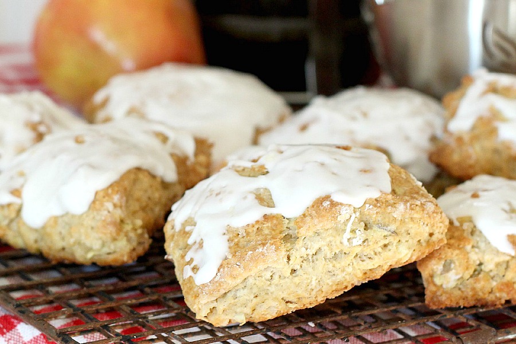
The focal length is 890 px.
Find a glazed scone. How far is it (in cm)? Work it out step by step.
Position in the image: (296, 230)
Endpoints: (169, 258), (433, 198)
Span in the image = √((433 − 169)² + (258 − 198)²) = 271 px
Physical span ≈ 8.0 cm
Depth = focal length × physical span ÷ span in the image = 890 × 8.0 ÷ 271 = 26.3 cm
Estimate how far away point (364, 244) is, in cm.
26.1
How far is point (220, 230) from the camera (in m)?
0.263
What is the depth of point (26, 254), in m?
0.315
